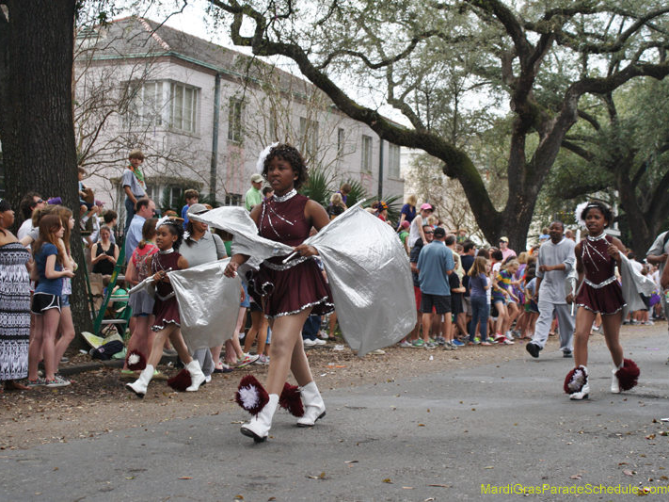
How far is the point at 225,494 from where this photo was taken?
3630mm

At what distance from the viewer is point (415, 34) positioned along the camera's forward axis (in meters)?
19.0

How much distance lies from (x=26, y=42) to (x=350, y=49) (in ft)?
33.2

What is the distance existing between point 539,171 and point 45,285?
55.0 feet

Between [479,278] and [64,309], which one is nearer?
[64,309]

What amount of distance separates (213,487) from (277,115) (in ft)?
66.8

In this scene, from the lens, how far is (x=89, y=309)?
9.88 meters

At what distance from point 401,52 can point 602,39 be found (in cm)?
553

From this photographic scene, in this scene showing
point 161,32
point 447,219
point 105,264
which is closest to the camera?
point 105,264

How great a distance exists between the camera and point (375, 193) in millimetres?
39277

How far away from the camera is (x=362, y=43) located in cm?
1839

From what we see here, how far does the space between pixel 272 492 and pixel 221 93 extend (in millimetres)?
27267

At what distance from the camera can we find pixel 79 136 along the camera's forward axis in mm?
21811

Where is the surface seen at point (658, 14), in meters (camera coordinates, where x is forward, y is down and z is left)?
(19.23, -6.14, -8.41)

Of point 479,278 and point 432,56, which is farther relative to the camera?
point 432,56

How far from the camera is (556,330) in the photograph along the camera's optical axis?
1752 centimetres

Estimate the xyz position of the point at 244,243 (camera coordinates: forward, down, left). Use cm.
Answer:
(530, -5, 65)

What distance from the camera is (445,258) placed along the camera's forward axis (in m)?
12.8

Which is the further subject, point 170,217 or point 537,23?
point 537,23

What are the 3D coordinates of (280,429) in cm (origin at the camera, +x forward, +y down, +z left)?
(536, 129, 39)

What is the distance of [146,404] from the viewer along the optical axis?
22.3 feet

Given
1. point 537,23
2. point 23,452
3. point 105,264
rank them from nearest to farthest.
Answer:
1. point 23,452
2. point 105,264
3. point 537,23

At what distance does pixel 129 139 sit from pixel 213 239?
1413 cm
